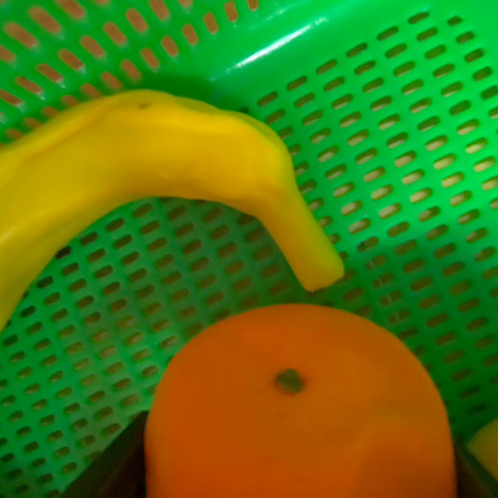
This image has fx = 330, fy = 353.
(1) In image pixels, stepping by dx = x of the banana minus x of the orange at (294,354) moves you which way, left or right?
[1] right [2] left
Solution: 2
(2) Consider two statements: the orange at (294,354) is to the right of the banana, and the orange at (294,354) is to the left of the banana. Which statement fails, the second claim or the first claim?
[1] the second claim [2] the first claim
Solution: 1
